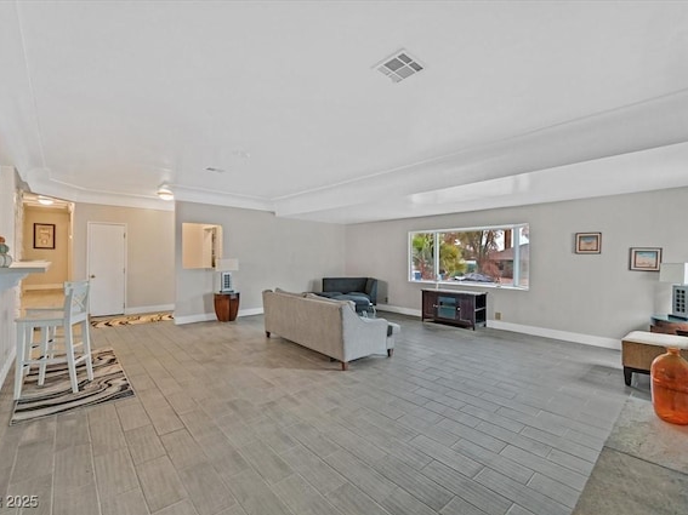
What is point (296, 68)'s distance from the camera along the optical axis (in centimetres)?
237

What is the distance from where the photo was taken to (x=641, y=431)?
172 cm

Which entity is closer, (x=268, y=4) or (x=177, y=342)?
(x=268, y=4)

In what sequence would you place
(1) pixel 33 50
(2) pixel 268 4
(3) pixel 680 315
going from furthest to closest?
1. (3) pixel 680 315
2. (1) pixel 33 50
3. (2) pixel 268 4

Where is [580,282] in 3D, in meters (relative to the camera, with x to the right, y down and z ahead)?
(3.80, 0.41, 5.18)

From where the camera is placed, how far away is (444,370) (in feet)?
13.1

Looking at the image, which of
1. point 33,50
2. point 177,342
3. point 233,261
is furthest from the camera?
point 233,261

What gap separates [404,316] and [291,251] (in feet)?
10.5

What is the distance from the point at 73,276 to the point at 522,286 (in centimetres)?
904

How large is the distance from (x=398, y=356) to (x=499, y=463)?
235 cm

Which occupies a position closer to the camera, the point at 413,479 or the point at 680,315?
the point at 413,479

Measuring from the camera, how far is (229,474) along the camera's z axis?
2.17 metres

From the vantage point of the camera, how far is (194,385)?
361 centimetres

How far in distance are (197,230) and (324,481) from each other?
22.9 feet

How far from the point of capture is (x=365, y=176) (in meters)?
5.18

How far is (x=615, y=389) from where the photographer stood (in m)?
3.36

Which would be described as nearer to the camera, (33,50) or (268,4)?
(268,4)

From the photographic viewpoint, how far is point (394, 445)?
2.45 metres

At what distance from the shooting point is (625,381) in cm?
348

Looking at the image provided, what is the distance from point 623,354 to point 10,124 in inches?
263

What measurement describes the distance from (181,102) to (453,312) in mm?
5481

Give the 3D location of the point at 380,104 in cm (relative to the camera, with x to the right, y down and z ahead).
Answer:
(32, -131, 285)

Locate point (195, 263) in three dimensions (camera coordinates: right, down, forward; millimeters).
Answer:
(-3446, 144, 7972)
